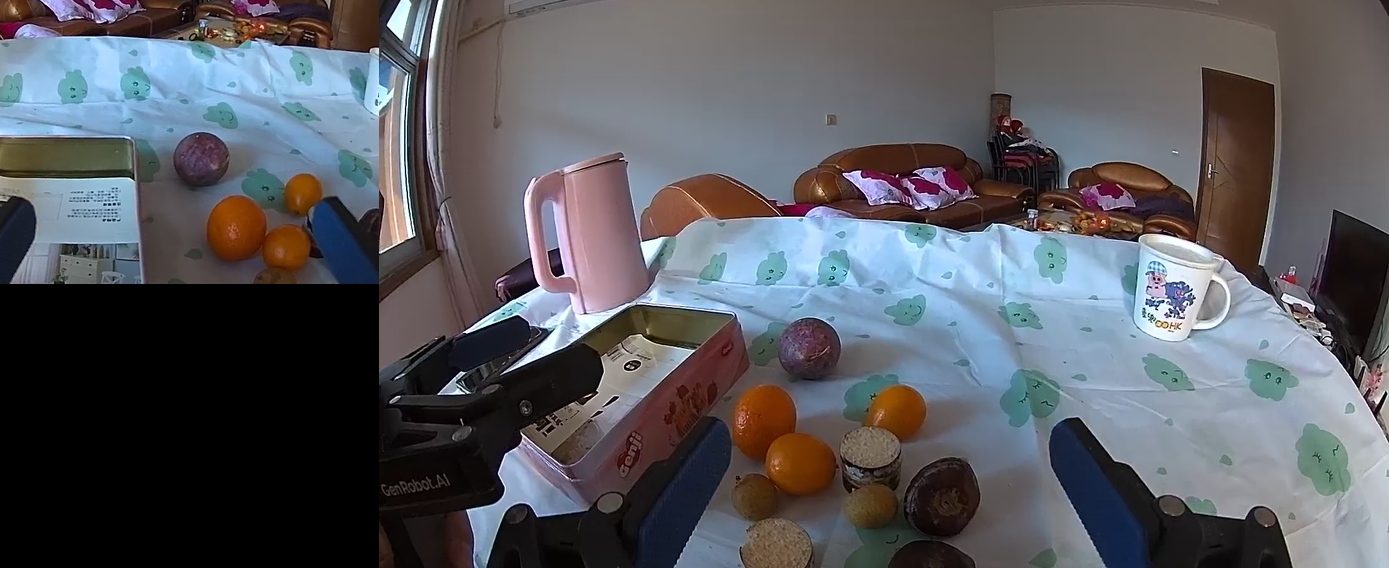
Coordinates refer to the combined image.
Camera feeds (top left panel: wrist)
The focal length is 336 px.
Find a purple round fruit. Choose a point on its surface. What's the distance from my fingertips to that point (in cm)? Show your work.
Where the fingertips would meet: pixel (172, 192), depth ≈ 13.1 cm
Purple round fruit: pixel (200, 159), depth ≈ 28.7 cm
Forward = object depth - fingertip depth = 28.7 - 13.1 = 15.6 cm
Right of the fingertips ≈ 2.4 cm
Down from the fingertips ≈ 1.2 cm
Distance = √(forward² + right² + down²) = √(15.6² + 2.4² + 1.2²) = 15.8 cm
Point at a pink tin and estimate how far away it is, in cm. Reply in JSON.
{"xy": [51, 256], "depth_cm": 21.5}
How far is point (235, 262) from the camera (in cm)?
22.2
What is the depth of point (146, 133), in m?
0.387
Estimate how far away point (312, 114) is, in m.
0.463
